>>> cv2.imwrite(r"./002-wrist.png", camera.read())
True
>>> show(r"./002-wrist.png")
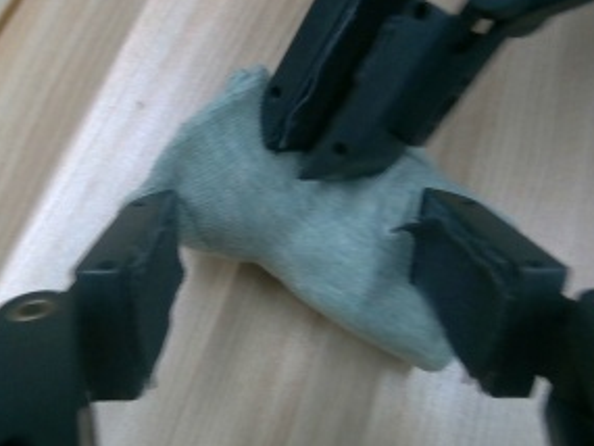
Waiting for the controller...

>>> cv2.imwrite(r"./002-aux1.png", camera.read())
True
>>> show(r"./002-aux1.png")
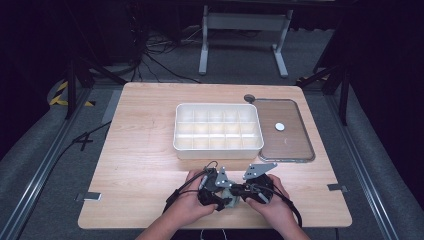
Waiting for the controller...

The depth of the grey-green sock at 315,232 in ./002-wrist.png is 4.1 inches.
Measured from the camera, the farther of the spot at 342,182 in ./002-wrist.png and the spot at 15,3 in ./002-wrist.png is the spot at 15,3 in ./002-wrist.png.
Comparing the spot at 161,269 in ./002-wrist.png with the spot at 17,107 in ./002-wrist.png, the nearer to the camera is the spot at 161,269 in ./002-wrist.png.
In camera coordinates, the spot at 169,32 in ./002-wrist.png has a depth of 6.0 inches.
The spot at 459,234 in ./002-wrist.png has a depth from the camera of 3.2 inches.
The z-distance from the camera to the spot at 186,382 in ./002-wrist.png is 4.6 inches.
